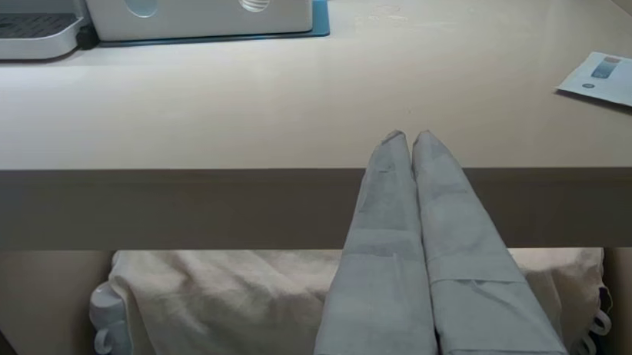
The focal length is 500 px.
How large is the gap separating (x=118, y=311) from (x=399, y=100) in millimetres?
507

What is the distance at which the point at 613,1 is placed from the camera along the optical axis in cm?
71.2

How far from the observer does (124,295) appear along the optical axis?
0.74 m

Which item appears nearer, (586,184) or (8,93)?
(586,184)

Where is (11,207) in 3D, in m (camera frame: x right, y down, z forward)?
(-0.270, 0.027, 0.476)

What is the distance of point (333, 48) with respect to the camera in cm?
61.9

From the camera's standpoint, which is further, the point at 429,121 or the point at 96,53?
the point at 96,53

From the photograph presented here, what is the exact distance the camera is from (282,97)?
20.45 inches

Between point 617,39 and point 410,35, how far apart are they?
0.26m

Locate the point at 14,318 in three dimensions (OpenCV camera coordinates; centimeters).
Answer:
(-35.5, 16.8, 63.1)

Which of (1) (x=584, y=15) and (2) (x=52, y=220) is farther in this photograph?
(1) (x=584, y=15)

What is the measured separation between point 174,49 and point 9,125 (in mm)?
210

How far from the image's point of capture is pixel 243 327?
73.8 cm

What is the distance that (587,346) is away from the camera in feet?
2.32

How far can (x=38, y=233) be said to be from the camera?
0.50 metres

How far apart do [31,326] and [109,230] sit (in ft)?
0.91

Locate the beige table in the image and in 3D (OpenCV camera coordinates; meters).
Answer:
(259, 101), at (-0.056, -0.077, 0.516)

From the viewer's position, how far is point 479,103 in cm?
48.6
